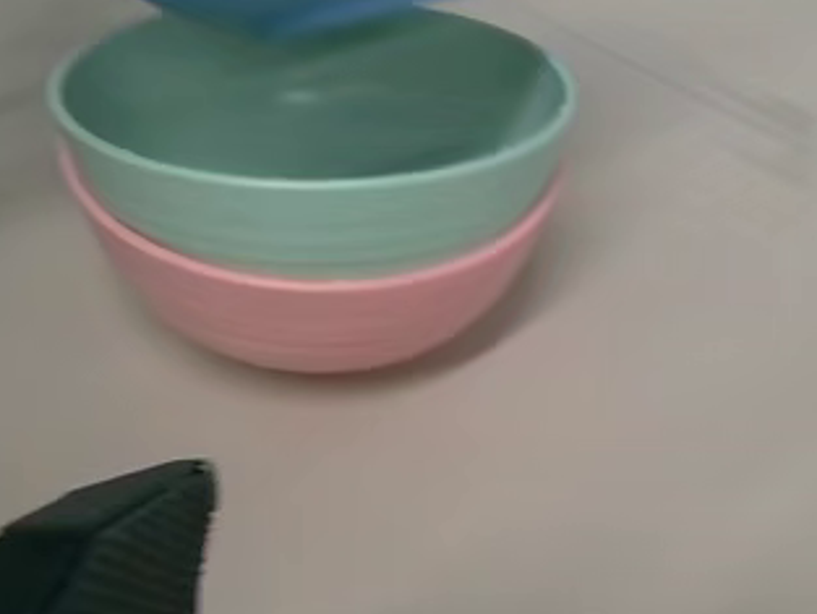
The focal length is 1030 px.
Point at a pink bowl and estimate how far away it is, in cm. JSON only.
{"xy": [277, 325], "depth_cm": 25.5}
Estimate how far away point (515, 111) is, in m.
0.312
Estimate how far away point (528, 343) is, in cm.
31.1
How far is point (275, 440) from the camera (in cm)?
27.2
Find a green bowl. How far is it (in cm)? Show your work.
Pixel: (210, 176)
Edge pixels: (76, 154), (561, 139)
Size in the image = √((561 - 76)² + (154 - 139)²) = 485 px
Real size ≈ 11.7 cm
Distance = focal length · real size / size in the image = 1030 · 11.7 / 485 = 24.8 cm
